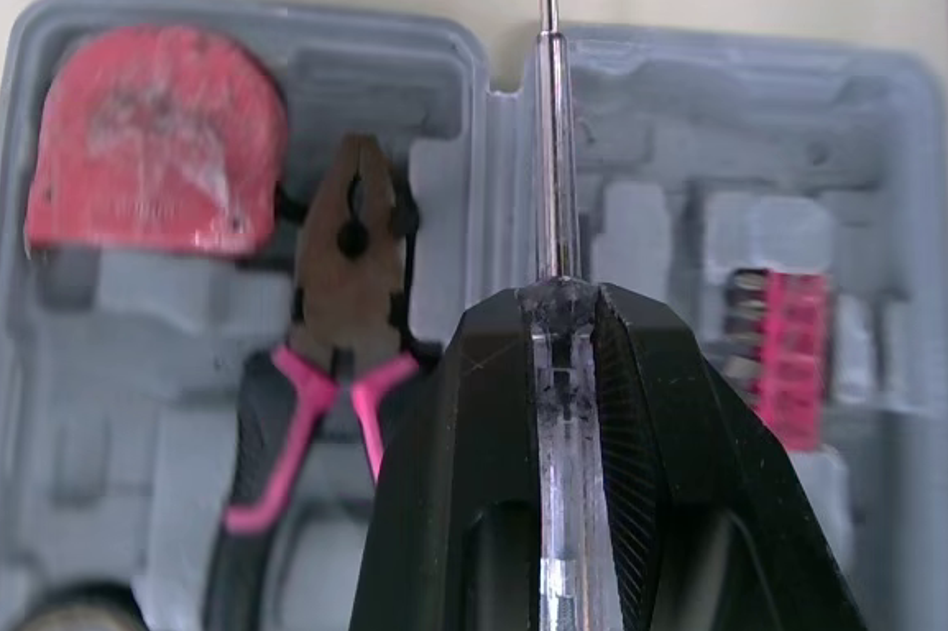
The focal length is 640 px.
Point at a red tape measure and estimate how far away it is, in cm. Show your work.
Location: (151, 137)
Opposite edges: (40, 133), (285, 144)
Apparent size = √((285 − 40)² + (144 − 133)²) = 245 px
Real size ≈ 5.8 cm
Depth = focal length × real size ÷ apparent size = 640 × 5.8 ÷ 245 = 15.2 cm
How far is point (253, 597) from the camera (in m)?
0.15
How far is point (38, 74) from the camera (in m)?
0.16
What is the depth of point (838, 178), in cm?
18.6
